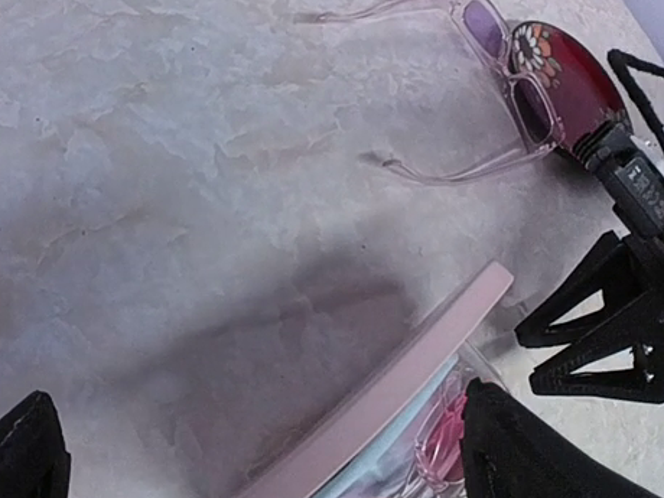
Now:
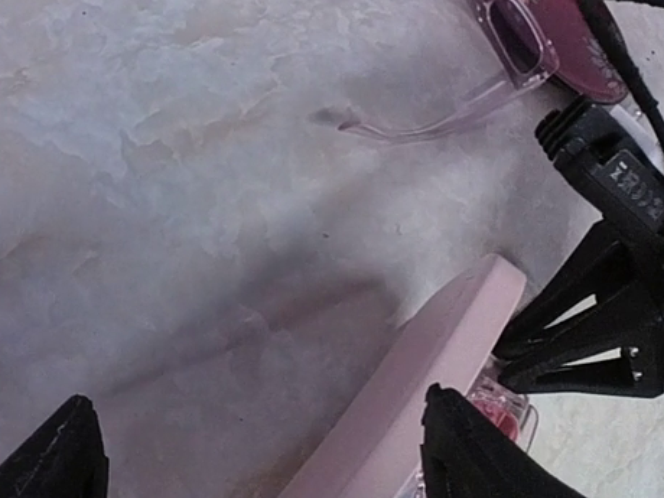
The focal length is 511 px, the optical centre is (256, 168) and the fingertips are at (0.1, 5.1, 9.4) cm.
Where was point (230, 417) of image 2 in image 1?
[273, 374]
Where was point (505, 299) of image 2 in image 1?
[490, 293]
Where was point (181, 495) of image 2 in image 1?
[226, 433]
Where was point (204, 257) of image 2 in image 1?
[269, 248]
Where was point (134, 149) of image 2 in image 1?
[225, 159]
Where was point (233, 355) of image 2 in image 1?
[282, 325]
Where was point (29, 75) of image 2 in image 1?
[146, 89]
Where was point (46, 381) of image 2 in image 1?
[133, 323]
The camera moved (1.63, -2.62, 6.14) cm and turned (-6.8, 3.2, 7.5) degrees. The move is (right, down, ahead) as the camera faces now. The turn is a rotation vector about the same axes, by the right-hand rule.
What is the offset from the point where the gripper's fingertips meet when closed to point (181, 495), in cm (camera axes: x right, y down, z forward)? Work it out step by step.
Match in image 1: (226, 433)
Lens distortion: too large to triangulate
Depth ≈ 16.3 cm
Right of the camera ≈ -2.8 cm
Down from the camera ≈ 12.3 cm
Offset = (right, down, depth) - fingertips = (-2.8, 12.3, 16.3) - (0.1, 5.1, 9.4) = (-2.9, 7.2, 6.9) cm
Would closing now pinch that exact spot? no
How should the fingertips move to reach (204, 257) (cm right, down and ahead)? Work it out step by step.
Match in image 1: (269, 248)
Lens distortion: small
Without the rotation = (269, 248) rotated by (6.8, -3.2, -7.5) degrees = (247, 186)
Disparity in y = 186 - 257 = -71 px
Pixels from centre = 186 - 168 = 18 px
Depth = (focal length · move down - pixels from centre · move ahead) / disparity = (511 · (-2.62) - 18 · 6.14) / (-71) = (-1338.82 - 110.52) / (-71) = -1449.34 / (-71) = 20.4 cm
Right of the camera = (x - centre x) · depth / focal length = (204 - 256) · 20.4 / 511 = -2.1 cm
Down from the camera = (y - centre y) · depth / focal length = (257 - 168) · 20.4 / 511 = 3.6 cm
Offset = (right, down, depth) - fingertips = (-2.1, 3.6, 20.4) - (0.1, 5.1, 9.4) = (-2.2, -1.5, 11.0) cm
Would closing now pinch that exact spot? no
